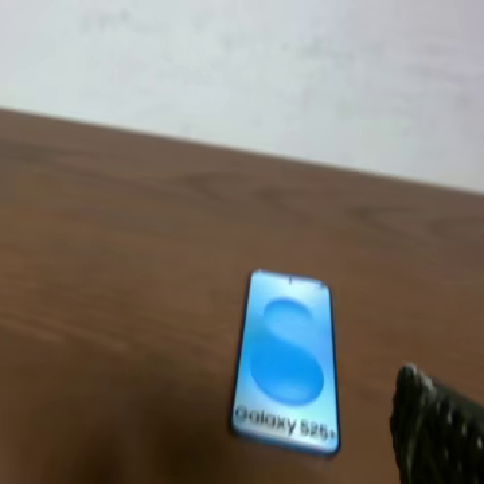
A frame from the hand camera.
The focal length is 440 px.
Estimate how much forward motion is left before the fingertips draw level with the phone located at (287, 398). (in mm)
158 mm
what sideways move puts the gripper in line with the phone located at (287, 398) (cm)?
Right by 6.9 cm
